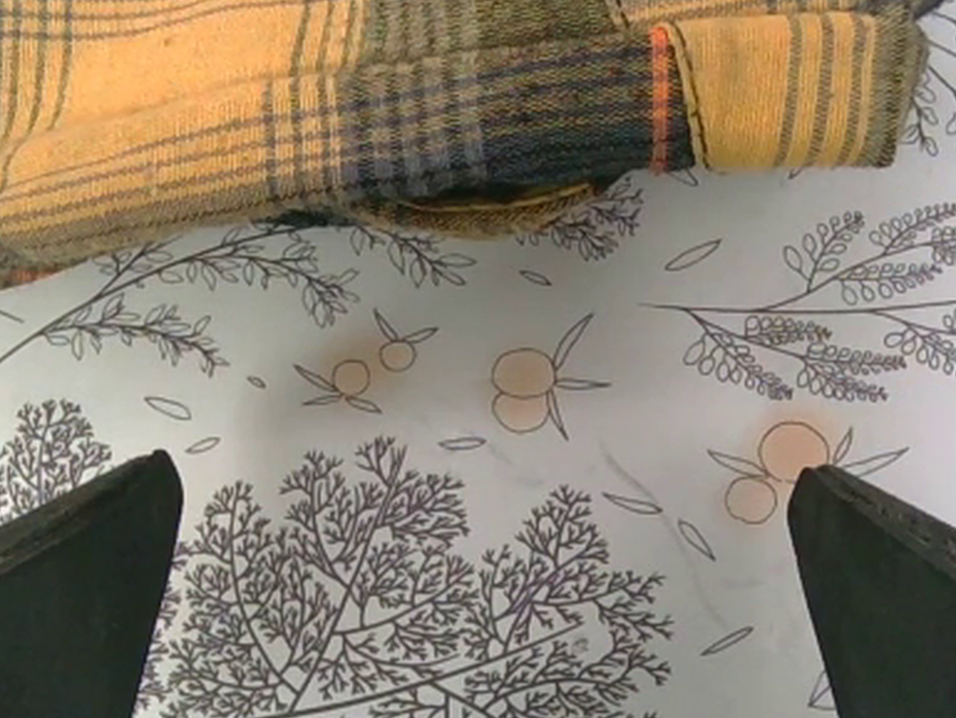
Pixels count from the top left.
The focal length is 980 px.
forward distance from the jaw tips along the gripper's pointing direction to the plaid cloth at (33, 18): 50 mm
the plaid cloth at (33, 18) horizontal offset from tool tip: left: 67 mm
